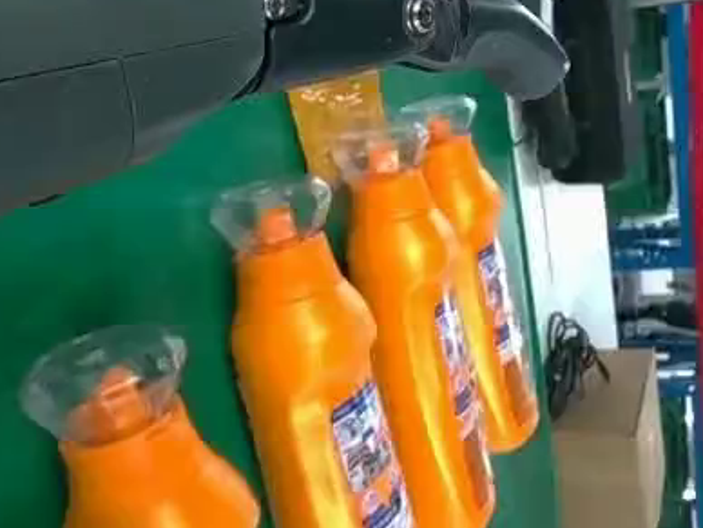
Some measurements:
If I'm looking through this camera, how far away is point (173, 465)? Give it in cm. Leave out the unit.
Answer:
28.8
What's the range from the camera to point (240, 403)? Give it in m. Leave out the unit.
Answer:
0.410
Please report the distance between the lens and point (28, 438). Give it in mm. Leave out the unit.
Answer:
295
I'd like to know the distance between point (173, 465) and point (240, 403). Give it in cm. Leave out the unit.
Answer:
12.2
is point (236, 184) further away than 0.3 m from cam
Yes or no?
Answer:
yes
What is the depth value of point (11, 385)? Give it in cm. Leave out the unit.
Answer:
29.0
